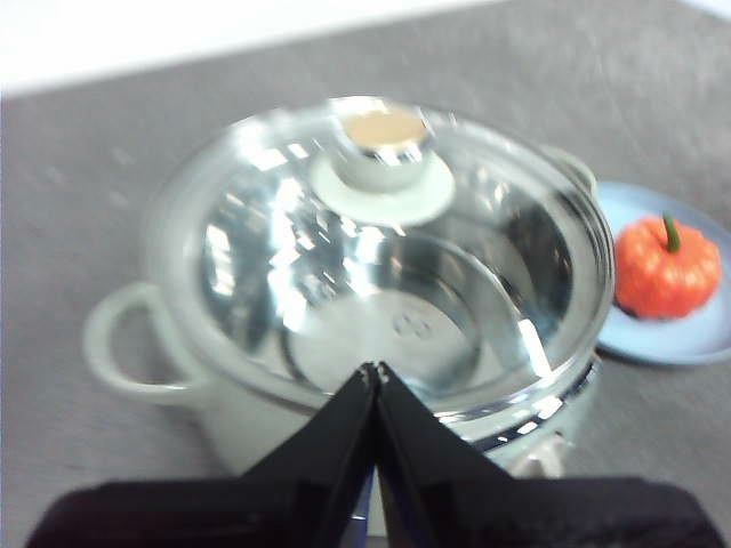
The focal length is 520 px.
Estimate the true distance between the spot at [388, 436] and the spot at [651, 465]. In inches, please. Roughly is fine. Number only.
12
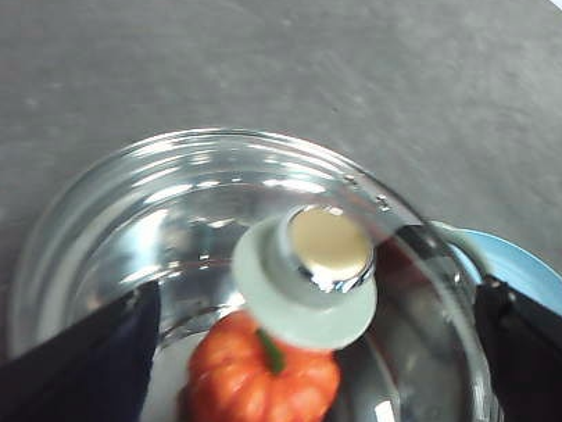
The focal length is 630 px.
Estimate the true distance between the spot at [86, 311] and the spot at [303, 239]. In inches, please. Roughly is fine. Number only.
5
